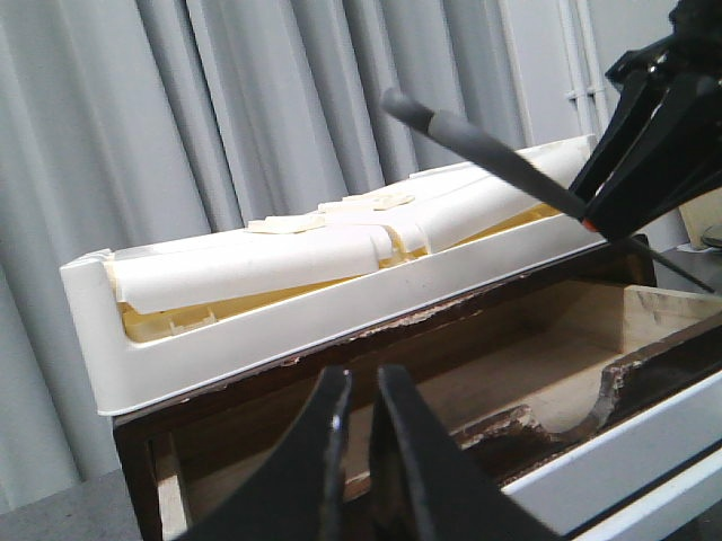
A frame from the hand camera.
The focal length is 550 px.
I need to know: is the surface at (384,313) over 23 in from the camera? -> No
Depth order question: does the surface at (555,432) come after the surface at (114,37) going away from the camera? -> No
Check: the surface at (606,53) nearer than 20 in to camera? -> No
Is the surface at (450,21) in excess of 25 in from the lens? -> Yes
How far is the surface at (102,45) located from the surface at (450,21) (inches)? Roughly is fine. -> 23 in
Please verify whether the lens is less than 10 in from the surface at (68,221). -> No
